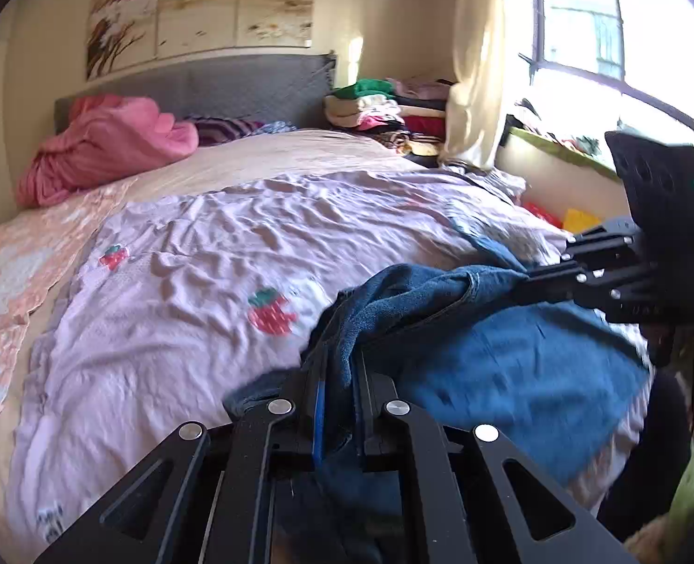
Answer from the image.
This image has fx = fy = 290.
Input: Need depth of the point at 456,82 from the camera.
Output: 166.4 centimetres
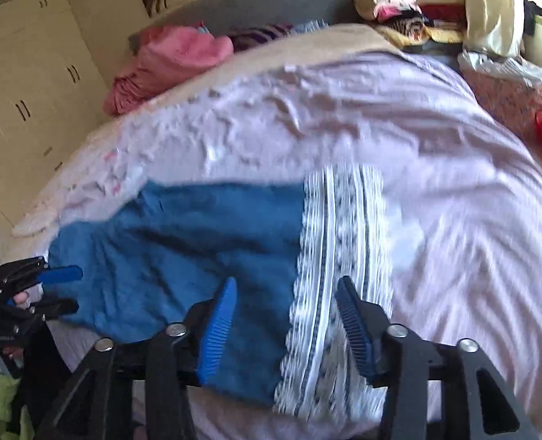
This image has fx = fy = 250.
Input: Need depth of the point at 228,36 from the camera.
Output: 147.3 centimetres
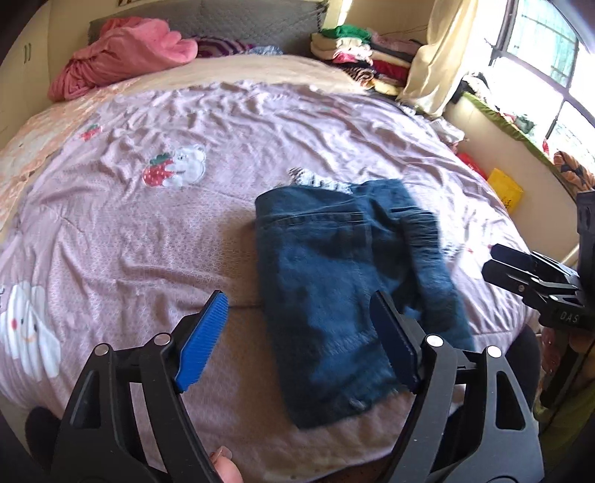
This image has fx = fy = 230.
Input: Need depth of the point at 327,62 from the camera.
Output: 137.2 centimetres
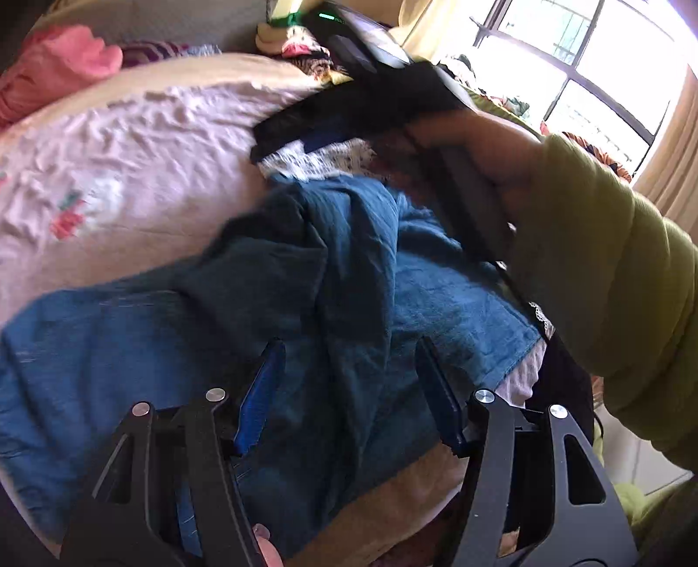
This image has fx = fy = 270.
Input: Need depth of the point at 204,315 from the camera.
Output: 12.1 centimetres
